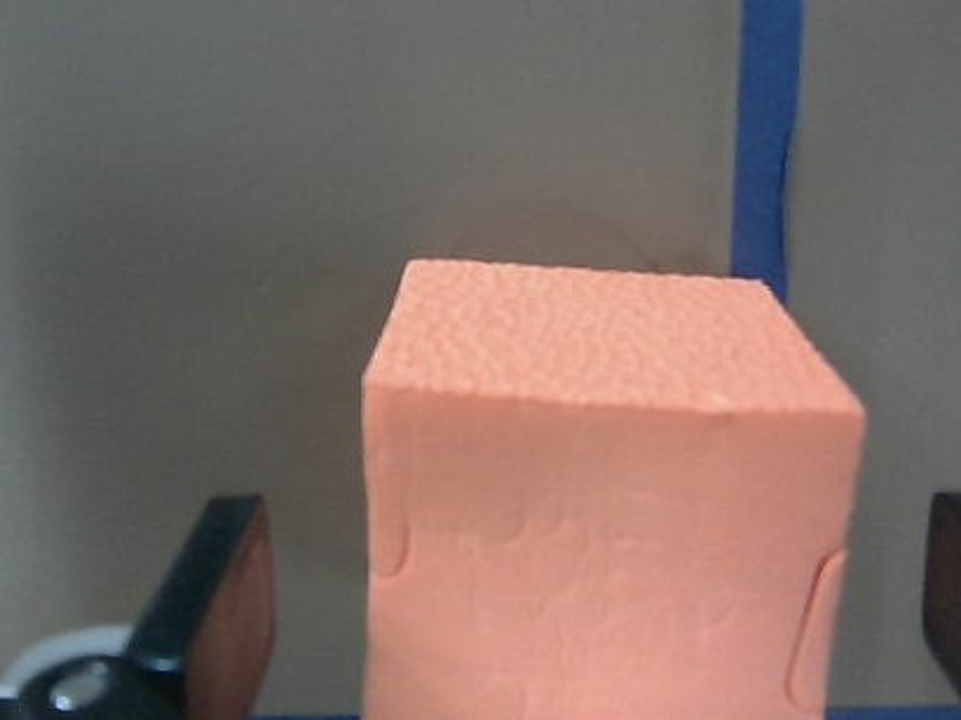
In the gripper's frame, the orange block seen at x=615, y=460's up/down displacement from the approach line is 0.022 m up.
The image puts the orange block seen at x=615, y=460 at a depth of 0.126 m.
